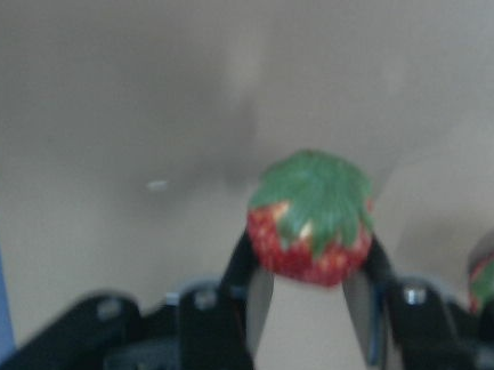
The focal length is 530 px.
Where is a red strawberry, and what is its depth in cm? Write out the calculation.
Location: (309, 222)
Opposite edges: (250, 201), (370, 231)
Apparent size = √((370 − 250)² + (231 − 201)²) = 124 px
Real size ≈ 3.1 cm
Distance from the camera = focal length × real size / apparent size = 530 × 3.1 / 124 = 13.2 cm
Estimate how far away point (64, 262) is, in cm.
16.6
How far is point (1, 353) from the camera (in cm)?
18.5
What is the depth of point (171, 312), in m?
0.107
